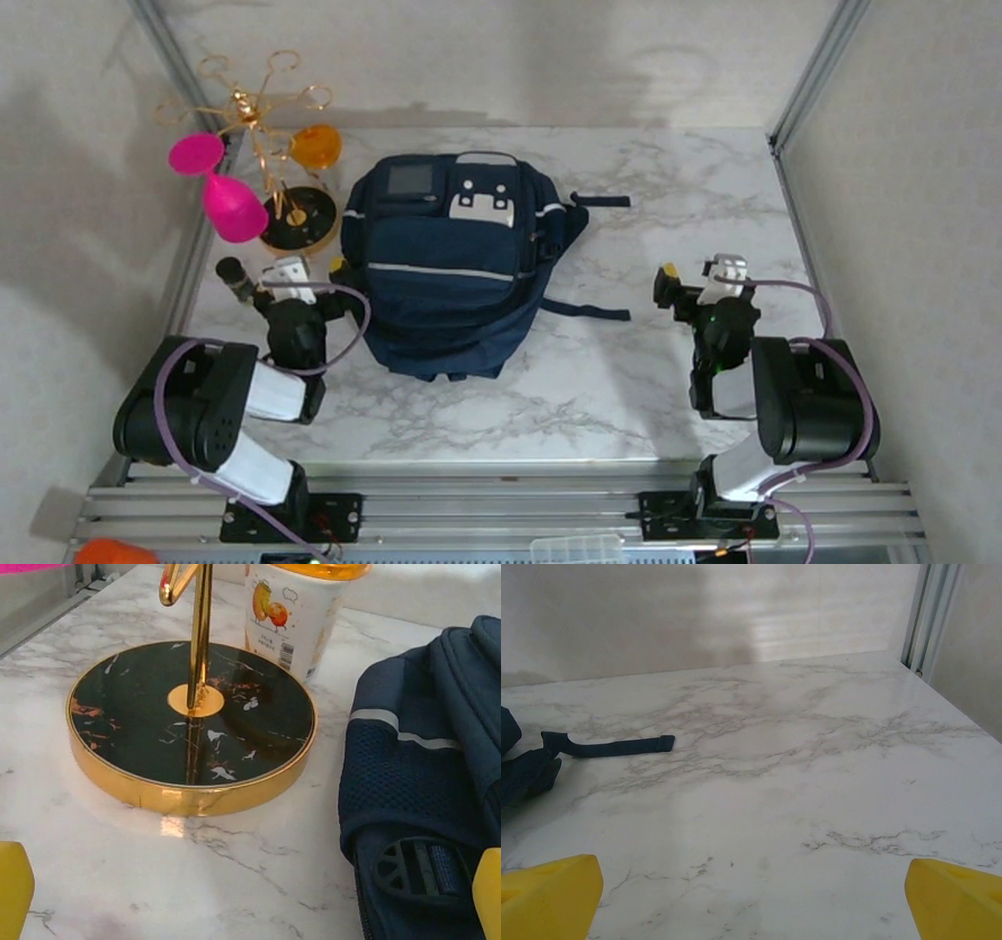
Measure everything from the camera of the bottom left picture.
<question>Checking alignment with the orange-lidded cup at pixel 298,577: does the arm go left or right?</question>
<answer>right</answer>
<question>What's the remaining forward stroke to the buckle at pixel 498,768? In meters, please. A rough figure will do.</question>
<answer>0.09 m</answer>
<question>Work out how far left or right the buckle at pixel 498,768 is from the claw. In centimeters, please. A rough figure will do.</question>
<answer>right: 10 cm</answer>
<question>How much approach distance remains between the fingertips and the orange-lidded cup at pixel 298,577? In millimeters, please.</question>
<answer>222 mm</answer>
